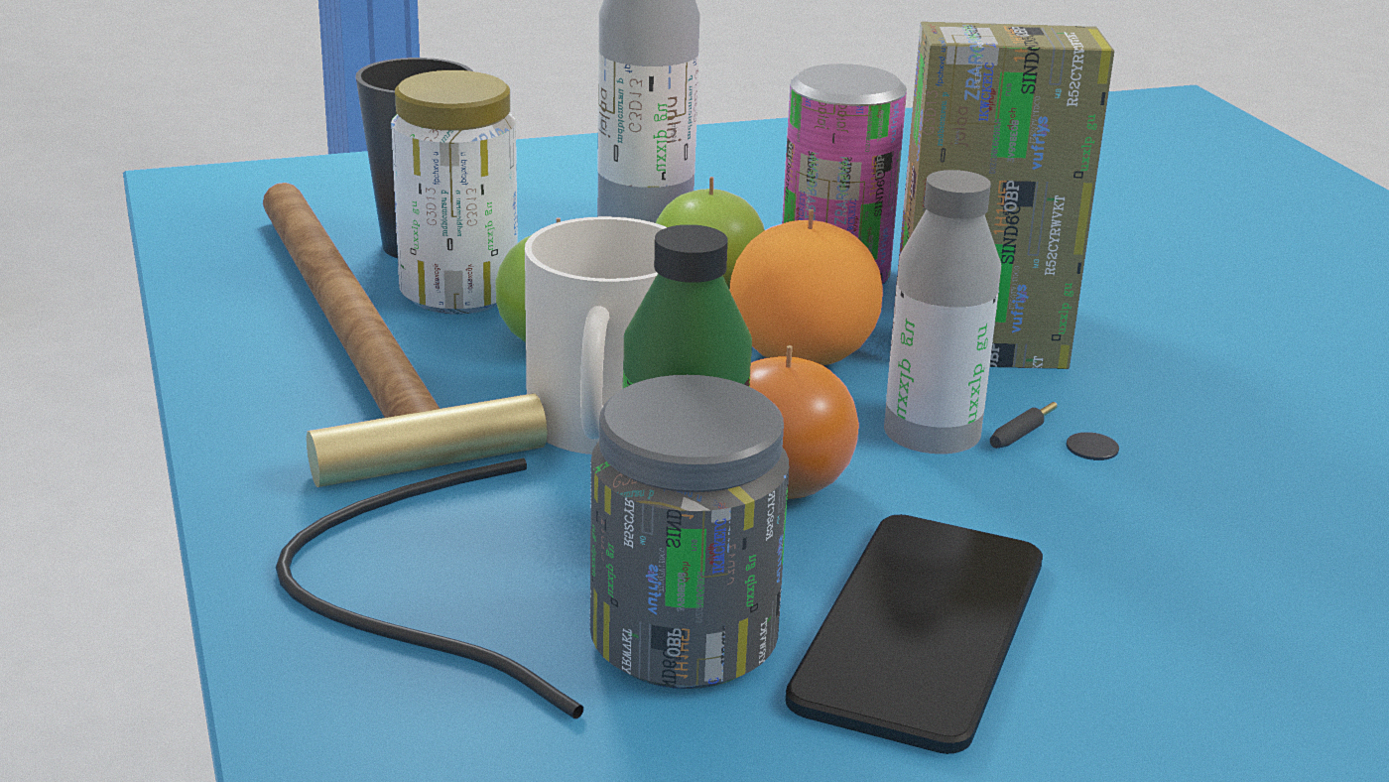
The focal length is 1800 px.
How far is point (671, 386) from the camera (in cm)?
71.1
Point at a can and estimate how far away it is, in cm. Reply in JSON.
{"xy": [846, 153], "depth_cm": 100.4}
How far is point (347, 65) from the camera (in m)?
2.686
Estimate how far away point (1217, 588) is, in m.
0.786
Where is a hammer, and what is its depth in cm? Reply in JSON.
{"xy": [388, 376], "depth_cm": 88.8}
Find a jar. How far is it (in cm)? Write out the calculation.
Pixel: (688, 530)
Edges: (689, 375), (689, 688)
Size in pixels = 688 - 375 = 313 px
Physical size ≈ 12.2 cm
Depth = focal length × physical size / size in pixels = 1800 × 12.2 / 313 = 70.2 cm
